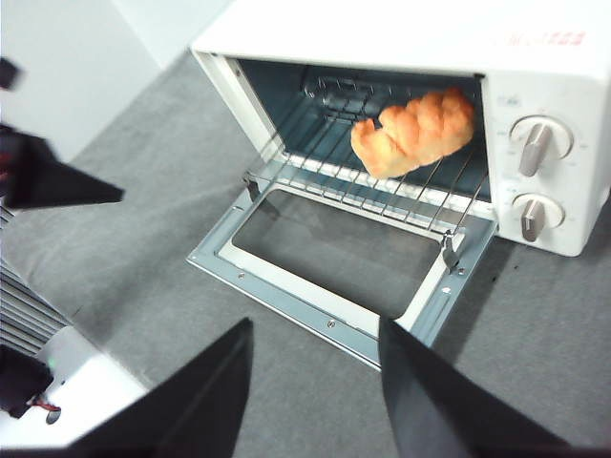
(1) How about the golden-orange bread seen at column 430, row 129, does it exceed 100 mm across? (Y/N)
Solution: N
